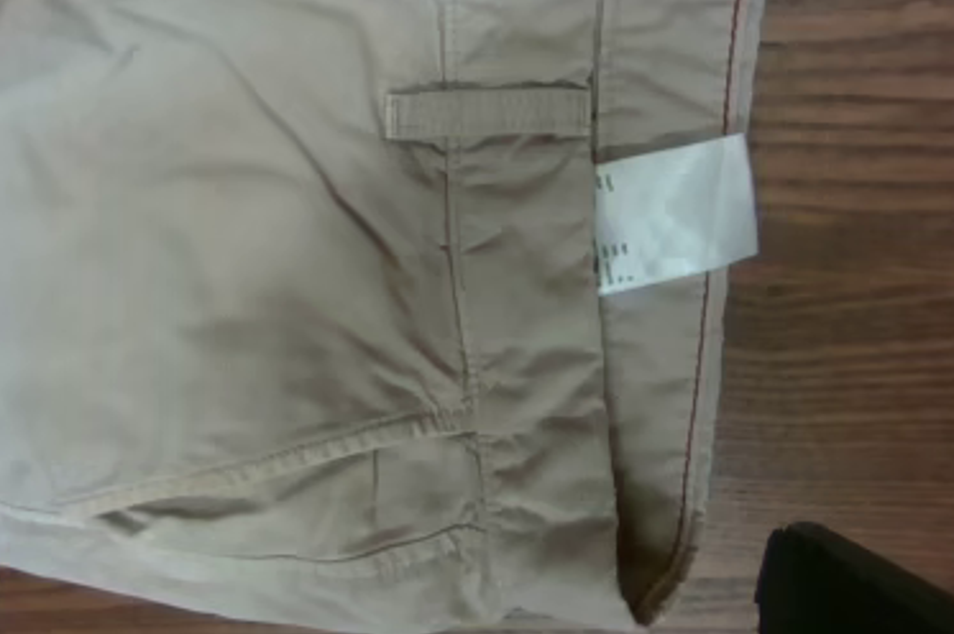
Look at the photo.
Input: How far must the end effector move forward until its tips are level with the small white label at (676, 228), in m? Number only.
Output: 0.146
Input: Q: lateral offset of the cloth at (98, 108) from the end effector's fingertips. (Unit: m) Number only. Positive means right.
Output: -0.088
Input: How far should the hand move laterally to line up with the small white label at (676, 228), in m? Number only. Positive means right.
Output: 0.085
Input: how far till the fingertips are even with the cloth at (98, 108)
(Unit: m) Number only.
Output: 0.188
Input: How much should the hand move up or down, in its own frame, to line up with the cloth at (98, 108), in m? Number only. Use signs: + is down.
Output: -0.006
